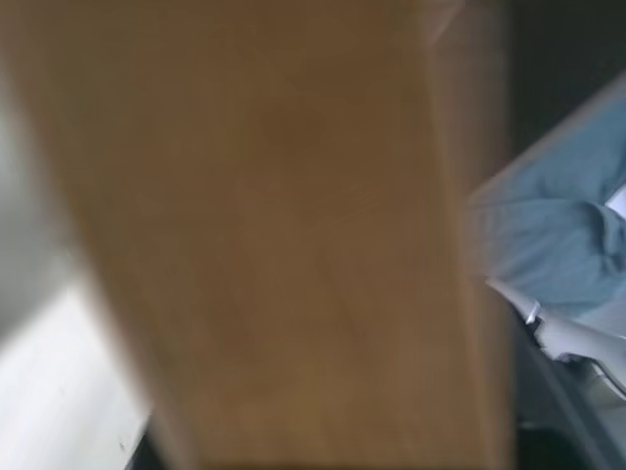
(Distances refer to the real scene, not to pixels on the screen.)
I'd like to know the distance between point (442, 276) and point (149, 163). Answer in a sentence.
The vector from point (442, 276) to point (149, 163) has a length of 0.042 meters.
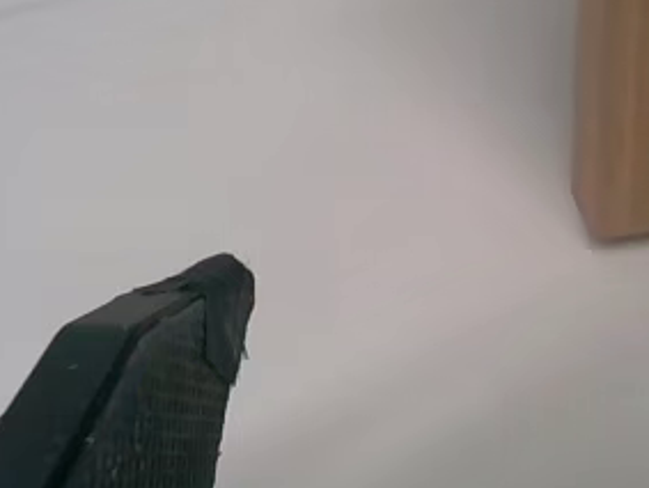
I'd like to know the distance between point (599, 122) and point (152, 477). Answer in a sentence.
The vector from point (599, 122) to point (152, 477) has a length of 0.133 meters.
